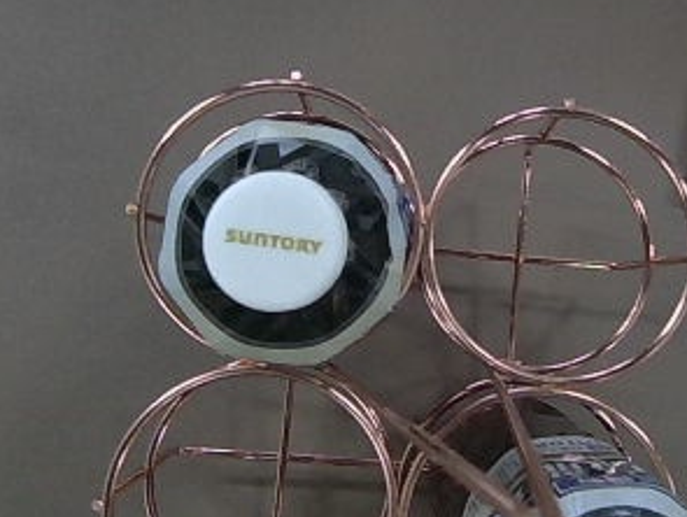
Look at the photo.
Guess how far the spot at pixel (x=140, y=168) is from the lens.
It's roughly 49.0 centimetres from the lens.
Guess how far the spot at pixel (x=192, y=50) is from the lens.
It's roughly 50.2 centimetres from the lens.
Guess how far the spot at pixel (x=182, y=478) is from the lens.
It's roughly 46.2 centimetres from the lens.
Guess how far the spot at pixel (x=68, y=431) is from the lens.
It's roughly 46.7 centimetres from the lens.
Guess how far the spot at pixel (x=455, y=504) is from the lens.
It's roughly 44.9 centimetres from the lens.
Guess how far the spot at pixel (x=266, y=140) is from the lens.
It's roughly 26.1 centimetres from the lens.
